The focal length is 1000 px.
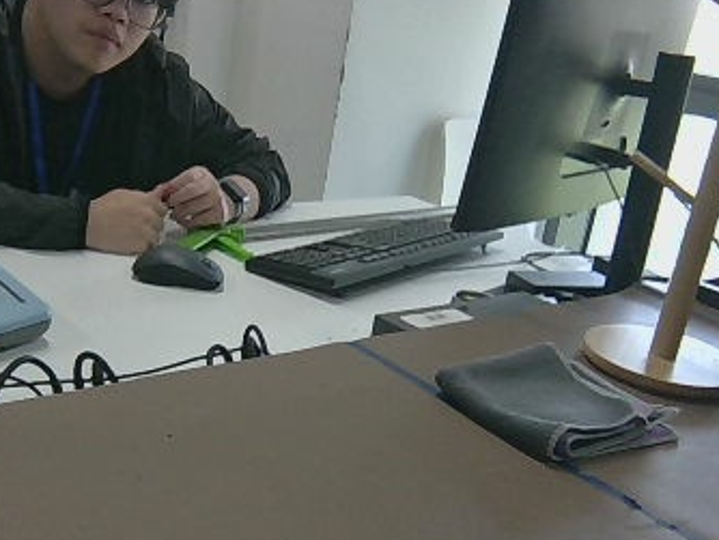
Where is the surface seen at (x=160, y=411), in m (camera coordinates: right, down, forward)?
(-0.125, 0.089, 0.619)

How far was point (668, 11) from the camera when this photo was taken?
123.1cm

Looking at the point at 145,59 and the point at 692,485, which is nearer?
the point at 692,485

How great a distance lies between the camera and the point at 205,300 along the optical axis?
112.0 cm

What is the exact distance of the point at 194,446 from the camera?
0.584m

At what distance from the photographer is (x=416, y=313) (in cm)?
98.8

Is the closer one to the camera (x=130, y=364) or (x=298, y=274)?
(x=130, y=364)

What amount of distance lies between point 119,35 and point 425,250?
495mm

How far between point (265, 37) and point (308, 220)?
113.5 cm

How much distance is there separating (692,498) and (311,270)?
660 millimetres

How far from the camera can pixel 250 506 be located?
531 millimetres

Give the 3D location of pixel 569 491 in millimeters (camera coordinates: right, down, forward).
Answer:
(127, 135, 610)

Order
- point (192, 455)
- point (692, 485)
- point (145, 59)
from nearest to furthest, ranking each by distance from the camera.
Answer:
point (192, 455), point (692, 485), point (145, 59)

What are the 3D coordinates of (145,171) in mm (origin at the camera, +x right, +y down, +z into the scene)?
(-318, -147, 1485)

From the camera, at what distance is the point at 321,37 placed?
2.351m

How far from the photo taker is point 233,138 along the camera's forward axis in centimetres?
155.1

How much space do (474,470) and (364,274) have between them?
0.627 m

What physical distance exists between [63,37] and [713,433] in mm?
982

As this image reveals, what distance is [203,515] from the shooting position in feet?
1.686

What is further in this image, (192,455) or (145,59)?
(145,59)

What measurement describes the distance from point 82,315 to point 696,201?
1.954ft

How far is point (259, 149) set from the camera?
5.157 feet

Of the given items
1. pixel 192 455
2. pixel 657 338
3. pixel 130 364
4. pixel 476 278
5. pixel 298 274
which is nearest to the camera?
pixel 192 455
